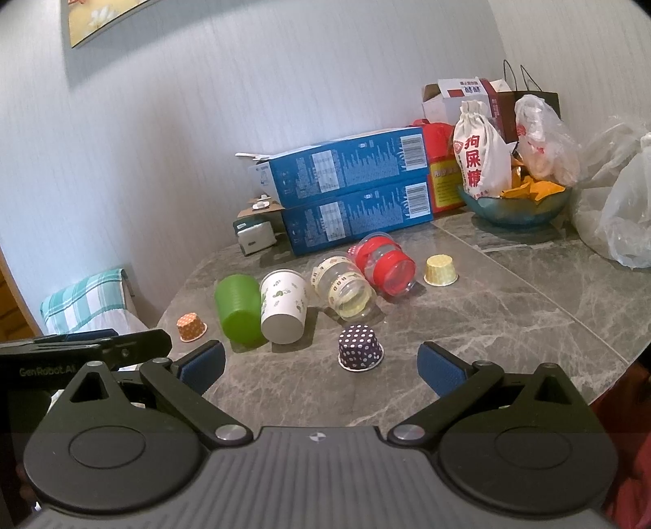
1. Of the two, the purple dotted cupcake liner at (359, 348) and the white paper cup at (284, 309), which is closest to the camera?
The purple dotted cupcake liner
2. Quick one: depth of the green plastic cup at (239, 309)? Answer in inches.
14.4 inches
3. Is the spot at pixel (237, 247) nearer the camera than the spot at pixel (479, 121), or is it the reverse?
The spot at pixel (479, 121)
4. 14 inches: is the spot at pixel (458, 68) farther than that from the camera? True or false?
True
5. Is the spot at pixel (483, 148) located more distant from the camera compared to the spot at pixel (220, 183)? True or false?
False
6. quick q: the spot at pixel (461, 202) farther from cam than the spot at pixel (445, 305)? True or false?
True
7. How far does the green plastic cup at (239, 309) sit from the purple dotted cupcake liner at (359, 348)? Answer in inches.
6.4 inches
